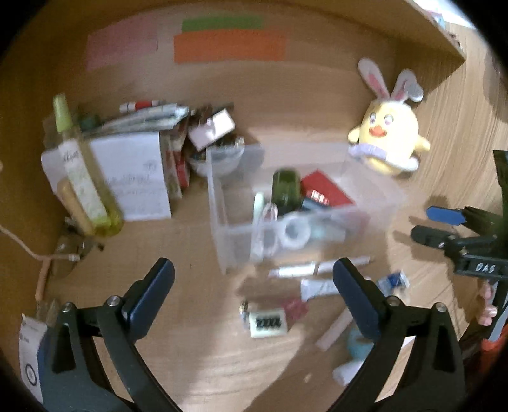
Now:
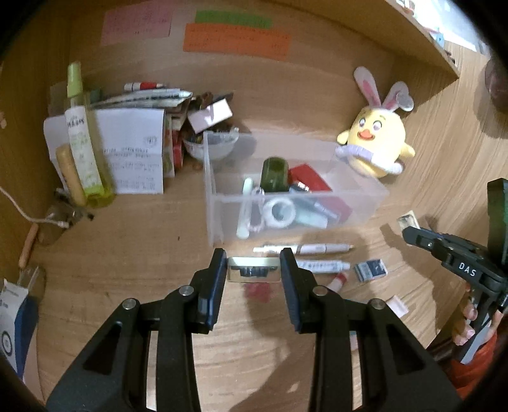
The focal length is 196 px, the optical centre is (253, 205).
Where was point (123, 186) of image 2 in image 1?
[130, 213]
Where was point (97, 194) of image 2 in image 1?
[104, 225]
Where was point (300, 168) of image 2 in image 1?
[313, 176]
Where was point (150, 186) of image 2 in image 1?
[158, 210]
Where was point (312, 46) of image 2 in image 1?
[310, 41]
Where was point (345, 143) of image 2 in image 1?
[357, 142]
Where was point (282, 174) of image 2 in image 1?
[294, 186]
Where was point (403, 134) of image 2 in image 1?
[416, 126]
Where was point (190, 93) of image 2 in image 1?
[186, 110]
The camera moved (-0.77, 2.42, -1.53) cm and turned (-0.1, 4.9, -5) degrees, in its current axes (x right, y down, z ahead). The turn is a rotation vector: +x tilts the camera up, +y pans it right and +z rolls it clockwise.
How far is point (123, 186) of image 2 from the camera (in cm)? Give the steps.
Match in image 1: (130, 213)
Lens distortion: too large to triangulate
Depth by eye ≈ 26.5 cm
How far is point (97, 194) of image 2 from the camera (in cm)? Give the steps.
Match in image 1: (104, 225)
Lens distortion: too large to triangulate
Depth by eye ≈ 22.1 cm
